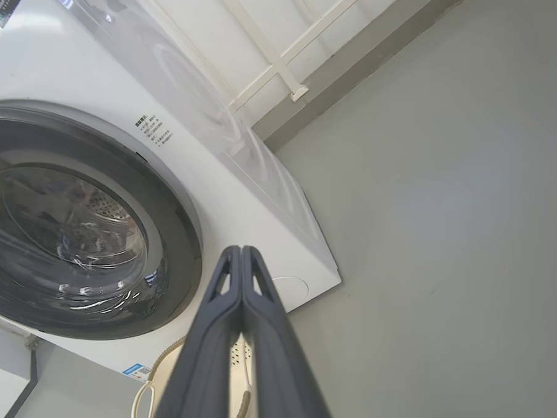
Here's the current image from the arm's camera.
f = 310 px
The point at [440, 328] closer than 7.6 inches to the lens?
No
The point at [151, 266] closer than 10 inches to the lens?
No
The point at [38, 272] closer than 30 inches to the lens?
Yes
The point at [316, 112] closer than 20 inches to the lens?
No
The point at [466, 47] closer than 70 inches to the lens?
Yes
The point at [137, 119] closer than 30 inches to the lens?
Yes
